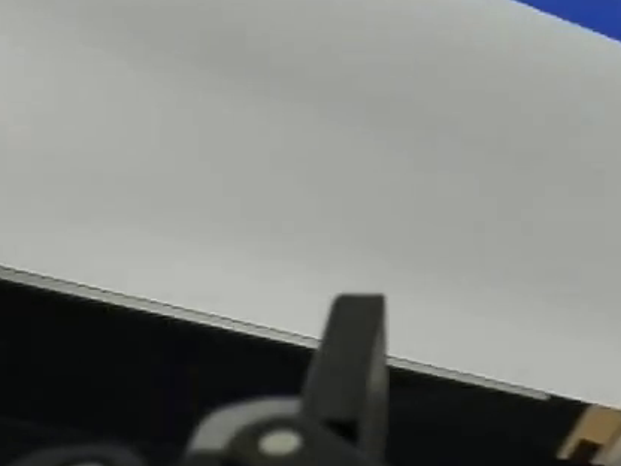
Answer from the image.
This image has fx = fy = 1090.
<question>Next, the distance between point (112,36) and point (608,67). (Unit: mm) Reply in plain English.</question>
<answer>About 240 millimetres.</answer>
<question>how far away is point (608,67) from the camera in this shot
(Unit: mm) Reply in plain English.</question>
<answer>It's about 537 millimetres away.</answer>
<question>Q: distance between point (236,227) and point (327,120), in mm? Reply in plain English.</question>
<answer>I get 82 millimetres.</answer>
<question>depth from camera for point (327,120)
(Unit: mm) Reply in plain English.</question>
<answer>That's 550 millimetres.</answer>
